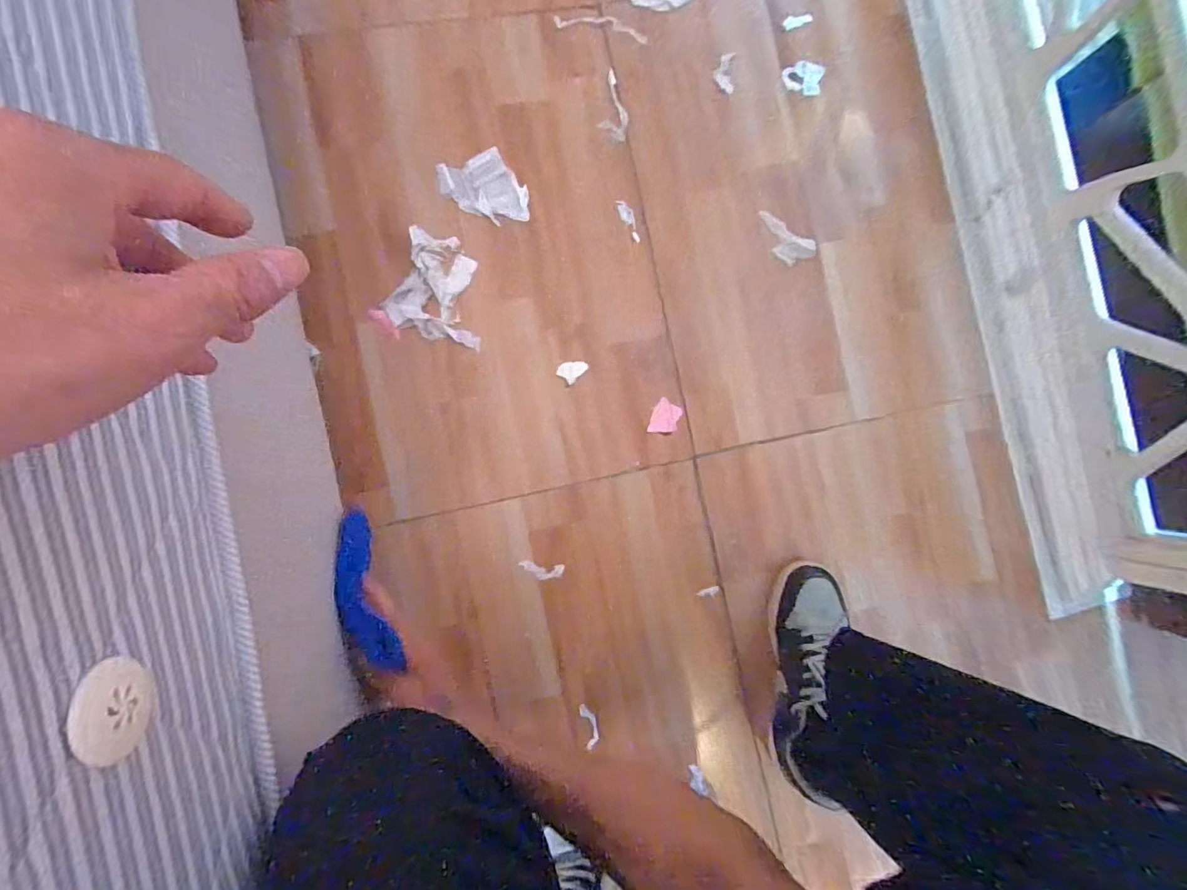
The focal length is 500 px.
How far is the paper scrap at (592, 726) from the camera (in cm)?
60.9
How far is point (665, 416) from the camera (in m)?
0.634
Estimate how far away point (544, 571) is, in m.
0.608
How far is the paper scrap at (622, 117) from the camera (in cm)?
64.3
